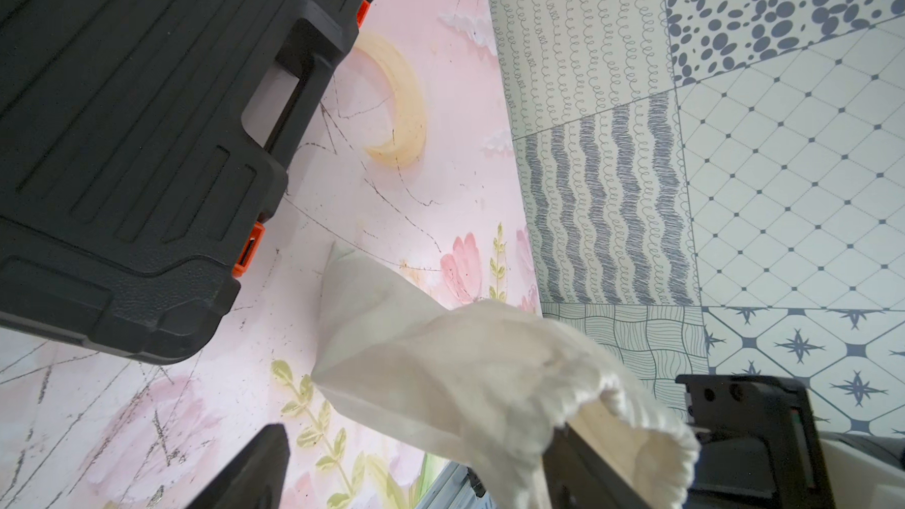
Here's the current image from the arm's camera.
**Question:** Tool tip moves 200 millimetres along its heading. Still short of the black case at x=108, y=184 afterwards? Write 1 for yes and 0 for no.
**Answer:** 0

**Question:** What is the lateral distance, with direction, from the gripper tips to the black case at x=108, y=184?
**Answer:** Should be 14.3 centimetres left.

